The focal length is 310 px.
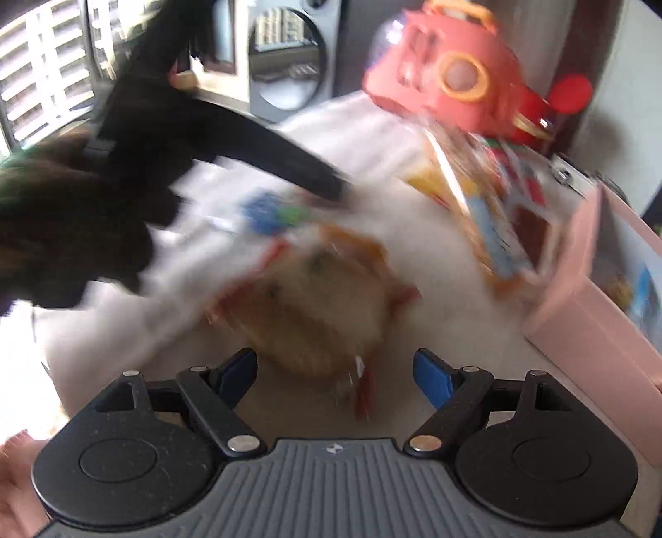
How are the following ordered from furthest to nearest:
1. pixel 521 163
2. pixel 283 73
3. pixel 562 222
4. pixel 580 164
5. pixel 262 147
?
pixel 283 73
pixel 580 164
pixel 562 222
pixel 521 163
pixel 262 147

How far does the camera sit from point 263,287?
0.151 m

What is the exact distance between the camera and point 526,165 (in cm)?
25.0

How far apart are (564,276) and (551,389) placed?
0.457ft

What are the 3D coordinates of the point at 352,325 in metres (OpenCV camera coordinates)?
(0.008, 0.021, 0.145)

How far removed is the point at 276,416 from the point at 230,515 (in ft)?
0.395

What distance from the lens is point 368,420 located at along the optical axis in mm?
152

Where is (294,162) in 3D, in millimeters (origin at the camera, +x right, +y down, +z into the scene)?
(-22, -63, 154)

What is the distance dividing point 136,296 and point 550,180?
0.481m

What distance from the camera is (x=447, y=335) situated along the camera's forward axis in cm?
18.7

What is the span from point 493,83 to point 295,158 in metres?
0.278

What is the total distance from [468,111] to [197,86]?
216.8cm

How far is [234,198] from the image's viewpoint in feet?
0.821

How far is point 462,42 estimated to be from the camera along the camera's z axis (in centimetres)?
25.2

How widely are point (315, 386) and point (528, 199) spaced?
0.239m

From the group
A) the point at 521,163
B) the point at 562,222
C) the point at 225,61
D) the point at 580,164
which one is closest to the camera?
the point at 521,163

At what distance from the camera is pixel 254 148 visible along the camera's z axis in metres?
0.139

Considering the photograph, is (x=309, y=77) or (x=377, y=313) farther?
(x=309, y=77)

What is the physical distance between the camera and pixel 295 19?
0.949 m

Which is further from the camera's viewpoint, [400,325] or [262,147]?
[400,325]

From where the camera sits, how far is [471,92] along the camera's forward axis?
27.9 centimetres

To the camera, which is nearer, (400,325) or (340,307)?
(340,307)

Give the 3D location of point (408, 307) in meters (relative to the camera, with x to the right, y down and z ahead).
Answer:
(0.048, 0.017, 0.198)
